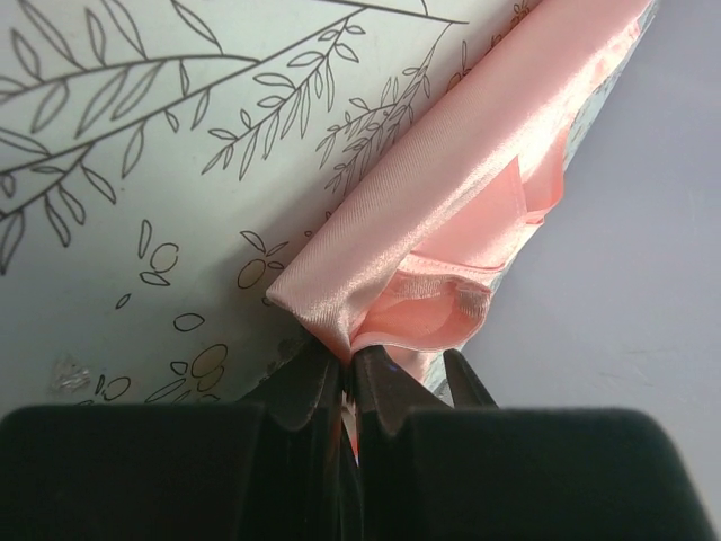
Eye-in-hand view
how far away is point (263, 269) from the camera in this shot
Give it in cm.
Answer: Roughly 10.4 centimetres
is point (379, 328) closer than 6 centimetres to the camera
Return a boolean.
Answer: False
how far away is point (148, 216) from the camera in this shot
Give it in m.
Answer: Roughly 0.069 metres
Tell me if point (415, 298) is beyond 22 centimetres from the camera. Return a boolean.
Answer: False
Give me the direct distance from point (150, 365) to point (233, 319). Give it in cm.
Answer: Roughly 2.2 centimetres
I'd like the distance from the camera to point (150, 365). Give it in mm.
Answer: Roughly 89 millimetres
